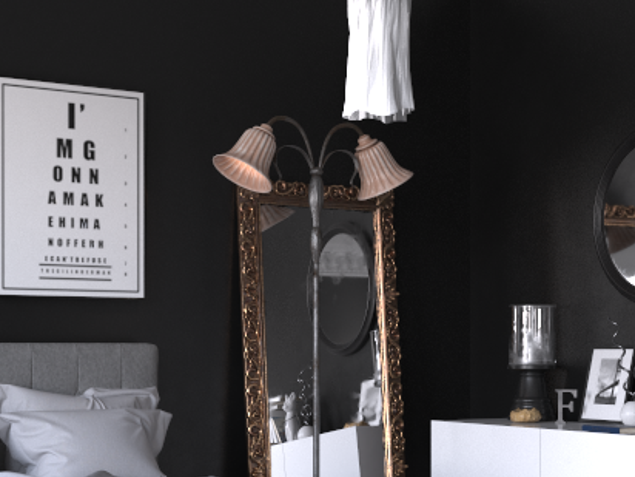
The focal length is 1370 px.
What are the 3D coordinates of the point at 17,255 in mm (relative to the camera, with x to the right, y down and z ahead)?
(-1455, 88, 6746)

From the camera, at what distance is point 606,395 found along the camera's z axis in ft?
22.8

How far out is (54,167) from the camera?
6.88m

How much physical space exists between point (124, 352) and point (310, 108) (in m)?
1.79

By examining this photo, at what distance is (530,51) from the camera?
7.78 m

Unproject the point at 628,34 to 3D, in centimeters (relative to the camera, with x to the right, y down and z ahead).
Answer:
(160, -105, 709)

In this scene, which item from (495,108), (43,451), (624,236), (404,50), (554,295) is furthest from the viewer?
(495,108)

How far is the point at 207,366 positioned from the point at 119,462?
1.22m

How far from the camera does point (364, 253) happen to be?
774cm

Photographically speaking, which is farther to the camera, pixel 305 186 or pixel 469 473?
pixel 305 186

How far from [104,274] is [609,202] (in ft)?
8.62

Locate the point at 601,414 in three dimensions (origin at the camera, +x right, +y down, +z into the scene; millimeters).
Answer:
(1468, 905, 6949)

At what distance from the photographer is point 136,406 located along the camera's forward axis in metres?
6.76

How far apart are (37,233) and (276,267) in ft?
4.35

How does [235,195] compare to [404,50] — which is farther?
[235,195]

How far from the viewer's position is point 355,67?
353 centimetres

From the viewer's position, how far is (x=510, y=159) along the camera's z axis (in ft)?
25.9

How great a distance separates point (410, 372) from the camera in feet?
26.0

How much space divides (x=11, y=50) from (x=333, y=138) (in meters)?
1.85

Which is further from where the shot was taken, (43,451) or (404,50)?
(43,451)

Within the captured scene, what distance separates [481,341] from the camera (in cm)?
804

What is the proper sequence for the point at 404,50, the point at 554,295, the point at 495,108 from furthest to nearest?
the point at 495,108
the point at 554,295
the point at 404,50

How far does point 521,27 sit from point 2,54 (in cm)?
290
